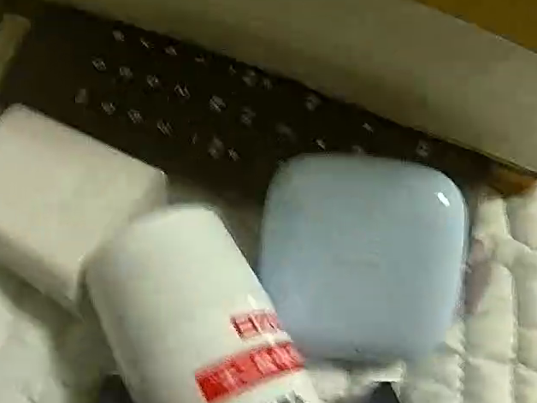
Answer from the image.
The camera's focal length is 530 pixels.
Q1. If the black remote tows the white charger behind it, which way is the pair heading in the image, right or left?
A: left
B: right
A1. B

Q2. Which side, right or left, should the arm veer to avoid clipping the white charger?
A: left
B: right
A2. B

